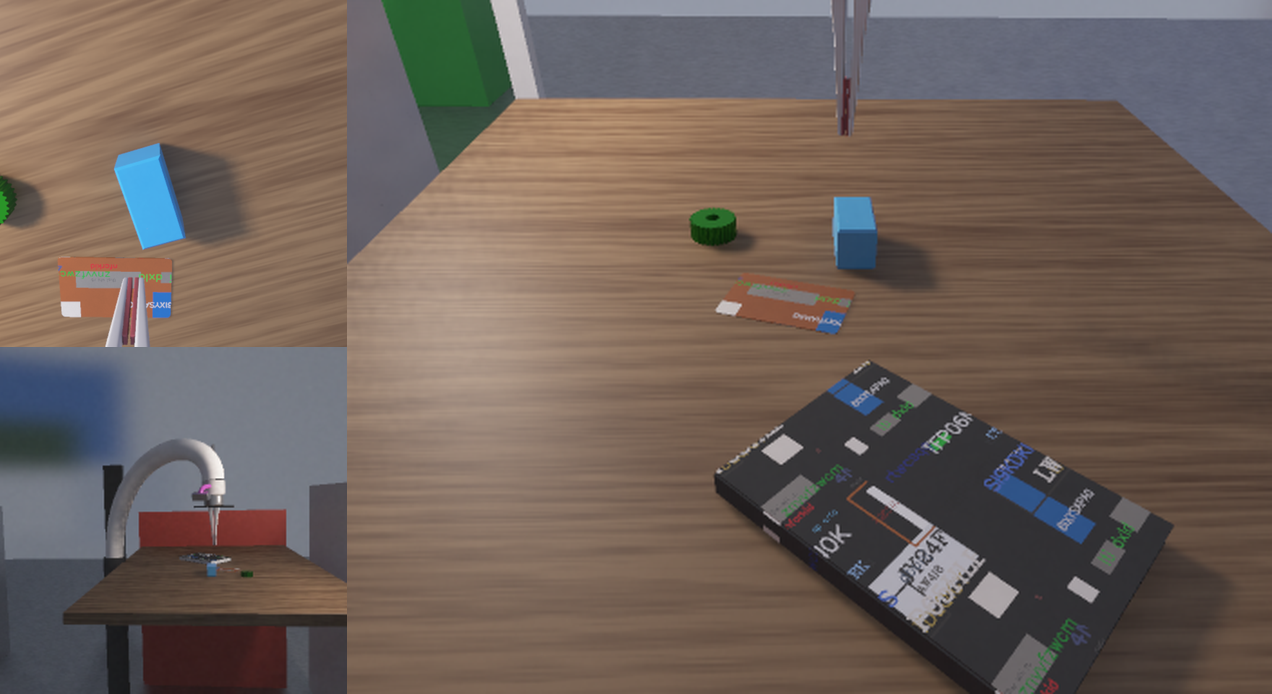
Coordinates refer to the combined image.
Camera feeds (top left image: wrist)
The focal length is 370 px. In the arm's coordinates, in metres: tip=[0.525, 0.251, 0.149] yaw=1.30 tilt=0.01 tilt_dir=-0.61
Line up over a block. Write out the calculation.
Block: at (150, 196)
Going straight down, the gripper lands at: (139, 221)
Gap right in the picture ≈ 0.007 m
Gap up in the picture ≈ 0.016 m
Picture right, in the arm's axes = (cos(yaw), sin(yaw)) = (cos(1.30), sin(1.30)) = (0.267, 0.964)
Picture up, in the arm's axes = (-sin(yaw), cos(yaw)) = (-0.964, 0.267)
Move = gap right × picture right + gap up × picture up = 0.007 × (0.267, 0.964) + 0.016 × (-0.964, 0.267) = (-0.014, 0.011) m
Target = tip + move = (0.525, 0.251) + (-0.014, 0.011) = (0.511, 0.262) m
Distance to move = √((-0.014)² + 0.011²) = 0.018 m
Already lined up (within 0.02 m)? 0.018 < 0.02, so yes
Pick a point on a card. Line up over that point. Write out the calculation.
Card: at (103, 283)
Going straight down, the gripper lands at: (139, 221)
Gap right in the picture ≈ -0.031 m
Gap up in the picture ≈ -0.069 m
Picture right, in the arm's axes = (cos(yaw), sin(yaw)) = (cos(1.30), sin(1.30)) = (0.267, 0.964)
Picture up, in the arm's axes = (-sin(yaw), cos(yaw)) = (-0.964, 0.267)
Move = gap right × picture right + gap up × picture up = -0.031 × (0.267, 0.964) + (-0.069) × (-0.964, 0.267) = (0.058, -0.048) m
Target = tip + move = (0.525, 0.251) + (0.058, -0.048) = (0.583, 0.203) m
Distance to move = √(0.058² + (-0.048)²) = 0.075 m
Already lined up (within 0.02 m)? 0.075 ≥ 0.02, so no
